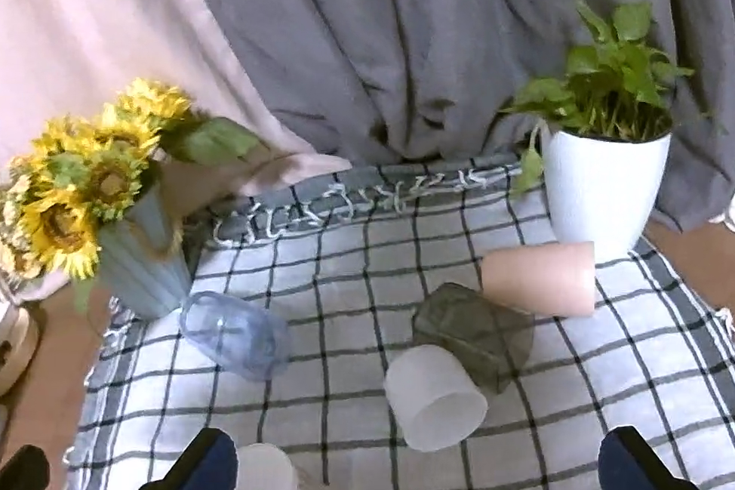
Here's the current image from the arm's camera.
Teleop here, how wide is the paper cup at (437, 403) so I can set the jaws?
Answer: 6 centimetres
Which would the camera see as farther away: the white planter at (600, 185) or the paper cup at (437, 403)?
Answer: the white planter
